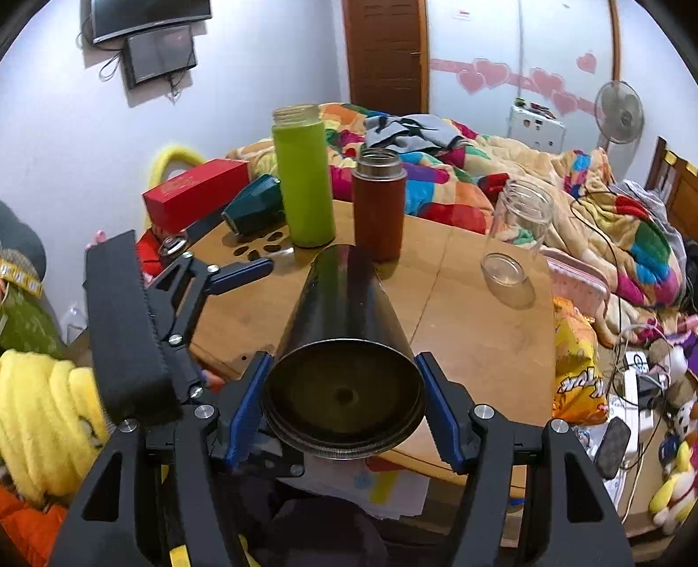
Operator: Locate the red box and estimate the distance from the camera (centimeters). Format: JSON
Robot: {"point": [196, 199], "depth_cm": 58.6}
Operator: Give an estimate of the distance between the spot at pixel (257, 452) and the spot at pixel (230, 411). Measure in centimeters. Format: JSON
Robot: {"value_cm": 7.9}
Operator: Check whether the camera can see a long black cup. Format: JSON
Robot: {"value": true}
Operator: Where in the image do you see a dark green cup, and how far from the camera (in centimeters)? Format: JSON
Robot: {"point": [251, 210], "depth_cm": 37.3}
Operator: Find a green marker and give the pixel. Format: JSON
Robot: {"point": null}
